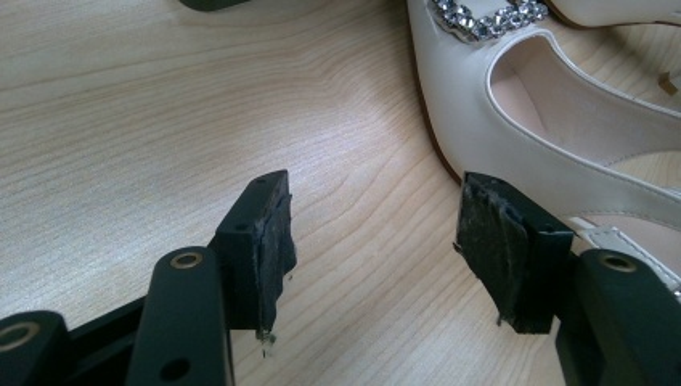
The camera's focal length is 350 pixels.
### Quick one: depth of the point at (476, 164)?
16.0 cm.

### Of the point at (620, 63) and the point at (121, 132), which one is farther from the camera?
The point at (620, 63).

### What is the distance between the camera and the point at (132, 150)?
12.8 cm.

### Tell me how far into the scene the point at (118, 324) sits, measured from the camera.
6.6 cm.

